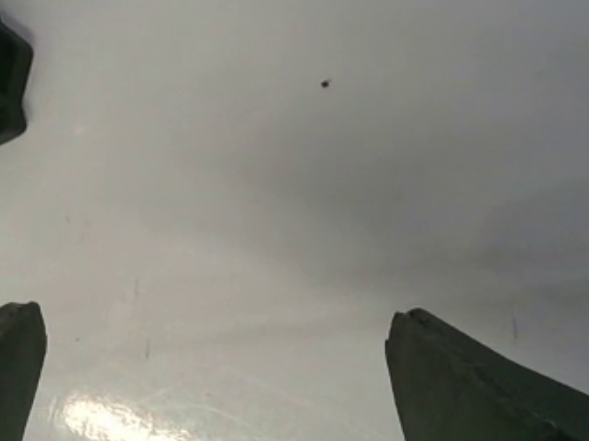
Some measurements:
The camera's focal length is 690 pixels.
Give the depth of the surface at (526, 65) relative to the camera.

About 6.9 in from the camera.

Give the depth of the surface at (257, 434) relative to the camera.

About 7.9 in from the camera.

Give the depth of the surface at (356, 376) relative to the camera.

About 7.5 in from the camera.

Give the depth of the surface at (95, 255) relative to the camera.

About 8.7 in from the camera.

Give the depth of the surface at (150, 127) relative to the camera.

About 8.4 in from the camera.

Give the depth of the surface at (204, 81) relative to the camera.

About 8.1 in from the camera.

